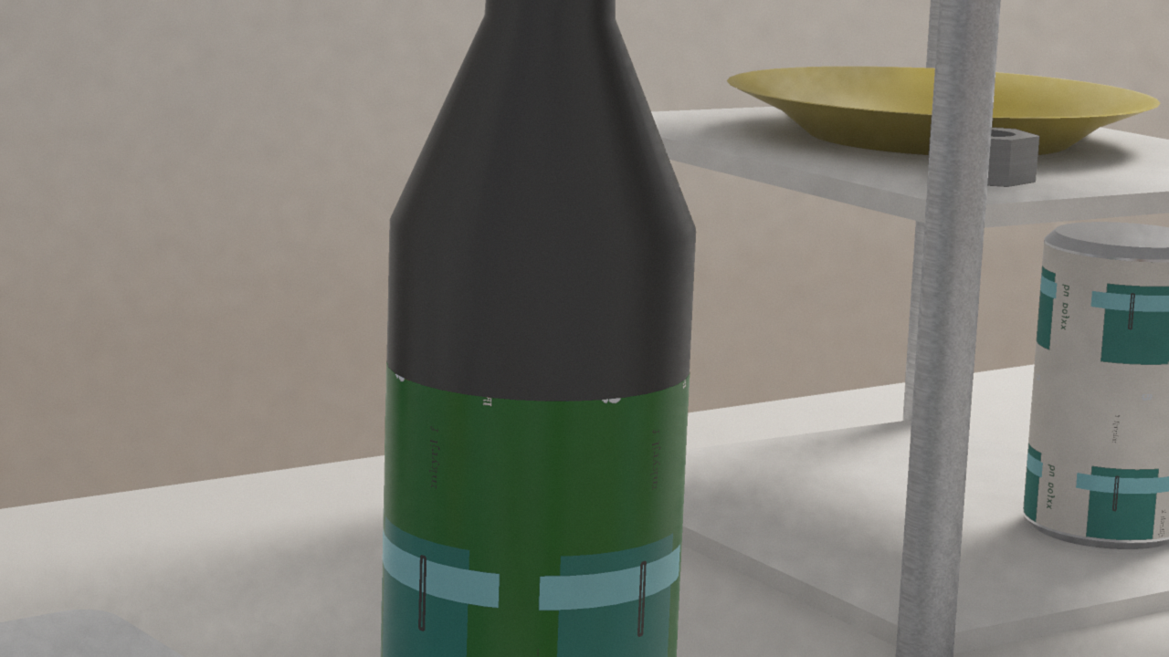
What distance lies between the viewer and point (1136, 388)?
3.104ft

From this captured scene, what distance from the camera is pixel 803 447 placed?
3.611ft

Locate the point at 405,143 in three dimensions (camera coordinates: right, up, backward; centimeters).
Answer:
(-9.8, 10.1, -133.0)

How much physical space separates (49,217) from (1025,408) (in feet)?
1.64

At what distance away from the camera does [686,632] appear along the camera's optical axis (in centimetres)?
87.2

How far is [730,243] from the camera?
147.6cm

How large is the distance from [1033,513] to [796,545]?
0.10m

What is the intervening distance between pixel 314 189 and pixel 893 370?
1.482 feet

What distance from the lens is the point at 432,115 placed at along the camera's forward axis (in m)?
1.34

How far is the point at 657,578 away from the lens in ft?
1.96

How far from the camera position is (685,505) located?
1.00m

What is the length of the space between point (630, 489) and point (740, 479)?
46.3 centimetres

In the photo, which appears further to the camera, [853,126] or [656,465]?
[853,126]

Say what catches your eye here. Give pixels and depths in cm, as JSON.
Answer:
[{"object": "can", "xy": [1101, 388], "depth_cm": 94.9}]

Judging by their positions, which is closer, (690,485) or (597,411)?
(597,411)

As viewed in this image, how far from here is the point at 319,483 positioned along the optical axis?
3.424 feet

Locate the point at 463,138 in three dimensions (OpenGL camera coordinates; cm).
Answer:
(-2.9, 4.5, -57.7)

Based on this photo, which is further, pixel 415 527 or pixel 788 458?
pixel 788 458
